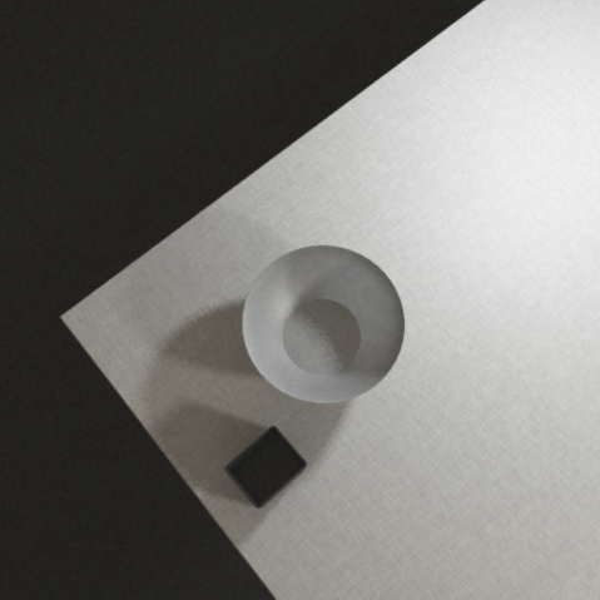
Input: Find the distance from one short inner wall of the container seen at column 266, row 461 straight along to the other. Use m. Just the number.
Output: 0.09
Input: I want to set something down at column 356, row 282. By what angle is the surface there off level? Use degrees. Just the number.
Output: 55
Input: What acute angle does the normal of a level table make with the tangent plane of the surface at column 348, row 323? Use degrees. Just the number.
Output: 89
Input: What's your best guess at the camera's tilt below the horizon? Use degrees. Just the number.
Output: 74
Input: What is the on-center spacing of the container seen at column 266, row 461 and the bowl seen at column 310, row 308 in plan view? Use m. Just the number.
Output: 0.22
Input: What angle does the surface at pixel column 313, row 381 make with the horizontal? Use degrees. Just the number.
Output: 47
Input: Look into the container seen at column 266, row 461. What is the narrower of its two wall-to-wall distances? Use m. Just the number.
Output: 0.07
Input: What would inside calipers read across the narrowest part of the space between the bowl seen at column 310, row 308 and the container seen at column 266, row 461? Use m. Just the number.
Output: 0.05
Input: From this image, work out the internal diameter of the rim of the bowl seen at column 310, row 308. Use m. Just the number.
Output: 0.24
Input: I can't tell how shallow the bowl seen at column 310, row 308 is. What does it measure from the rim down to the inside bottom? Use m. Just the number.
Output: 0.09
